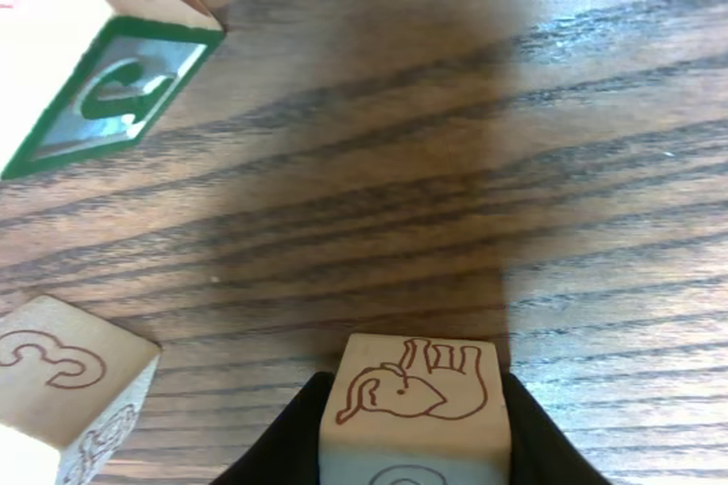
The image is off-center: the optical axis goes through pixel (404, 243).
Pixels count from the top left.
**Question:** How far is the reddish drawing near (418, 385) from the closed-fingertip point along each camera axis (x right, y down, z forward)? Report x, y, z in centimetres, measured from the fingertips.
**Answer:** 0.4, -0.8, -1.6

